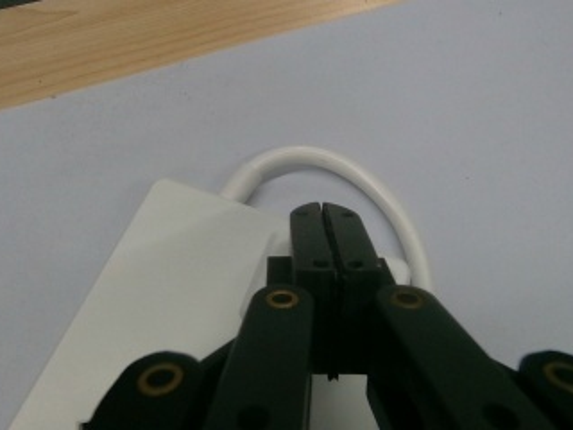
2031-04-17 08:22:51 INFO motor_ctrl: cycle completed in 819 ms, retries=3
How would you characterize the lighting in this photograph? Soft, even and somewhat dim.
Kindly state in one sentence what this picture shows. The picture shows a black robotic gripper positioned over a flat white object with a curved white cable or tube on a pale surface.
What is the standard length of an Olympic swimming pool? 50 metres.
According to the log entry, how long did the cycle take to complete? The cycle took 819 ms to complete.
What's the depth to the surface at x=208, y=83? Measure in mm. Approximately 176 millimeters
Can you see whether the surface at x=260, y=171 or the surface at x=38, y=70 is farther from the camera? The surface at x=38, y=70
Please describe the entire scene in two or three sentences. A dark two-fingered gripper extends from the bottom of the view over a flat white object with straight edges. A thick white cable or tube curves in an arc beside the object. Both rest on a plain pale grey surface, and a strip of light wood is visible at the upper left.
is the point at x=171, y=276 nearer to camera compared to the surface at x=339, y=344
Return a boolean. False
